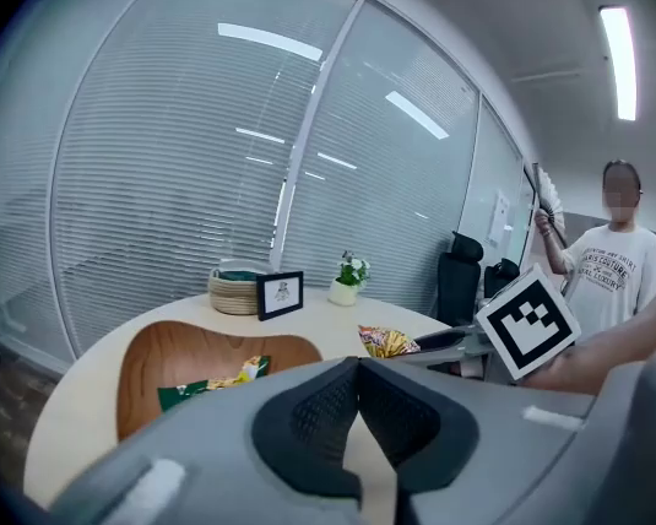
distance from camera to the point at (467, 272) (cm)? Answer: 100.9
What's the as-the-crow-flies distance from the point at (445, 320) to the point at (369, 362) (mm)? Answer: 1078
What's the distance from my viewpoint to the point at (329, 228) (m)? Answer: 0.779
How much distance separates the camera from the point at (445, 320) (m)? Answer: 0.905
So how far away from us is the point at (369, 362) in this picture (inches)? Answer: 3.7
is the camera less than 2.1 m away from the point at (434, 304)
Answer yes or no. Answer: yes
